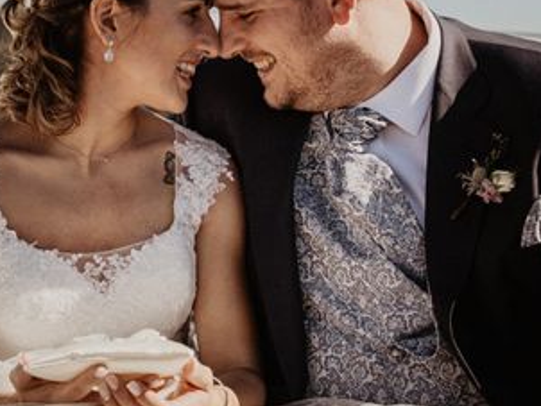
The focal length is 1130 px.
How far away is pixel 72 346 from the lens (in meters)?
2.05

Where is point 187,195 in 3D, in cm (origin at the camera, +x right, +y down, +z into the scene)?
(-19, -2, 260)

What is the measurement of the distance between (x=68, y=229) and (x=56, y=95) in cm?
31

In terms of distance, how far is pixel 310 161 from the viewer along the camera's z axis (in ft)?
8.25

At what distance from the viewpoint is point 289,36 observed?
246cm

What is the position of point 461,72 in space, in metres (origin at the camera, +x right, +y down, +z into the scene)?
(0.41, -0.28, 2.47)

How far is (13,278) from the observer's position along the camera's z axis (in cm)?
247

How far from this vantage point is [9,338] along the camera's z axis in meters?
2.52

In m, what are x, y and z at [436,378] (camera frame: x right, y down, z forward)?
(0.35, 0.37, 2.45)

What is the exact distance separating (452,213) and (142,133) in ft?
2.69

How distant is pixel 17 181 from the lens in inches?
101

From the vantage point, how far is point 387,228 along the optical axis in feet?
7.94

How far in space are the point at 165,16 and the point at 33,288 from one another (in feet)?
2.18

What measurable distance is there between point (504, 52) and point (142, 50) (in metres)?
0.79

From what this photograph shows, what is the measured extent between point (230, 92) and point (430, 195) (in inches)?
23.0

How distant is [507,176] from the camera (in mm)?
2312

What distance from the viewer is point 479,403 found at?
247 cm

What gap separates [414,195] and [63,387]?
850mm
